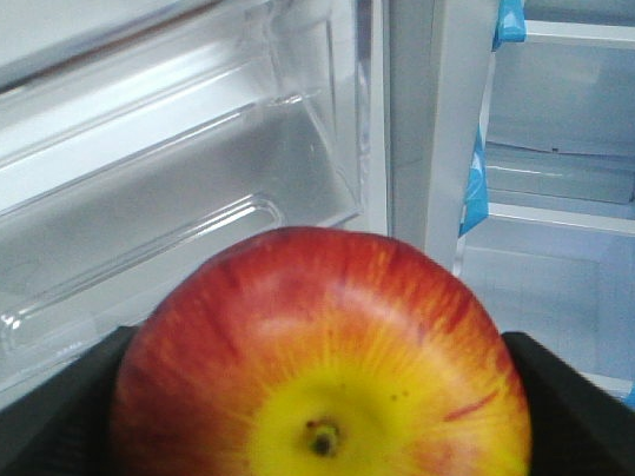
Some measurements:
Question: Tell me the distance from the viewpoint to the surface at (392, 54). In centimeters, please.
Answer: Estimated at 27.2 centimeters.

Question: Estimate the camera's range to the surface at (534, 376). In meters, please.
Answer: Its depth is about 0.098 meters.

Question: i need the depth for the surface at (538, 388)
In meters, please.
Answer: Estimated at 0.096 meters.

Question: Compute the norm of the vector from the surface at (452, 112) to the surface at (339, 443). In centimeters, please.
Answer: My estimate is 26.0 centimeters.

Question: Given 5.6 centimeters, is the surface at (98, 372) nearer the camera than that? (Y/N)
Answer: N

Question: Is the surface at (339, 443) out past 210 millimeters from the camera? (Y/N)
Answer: N

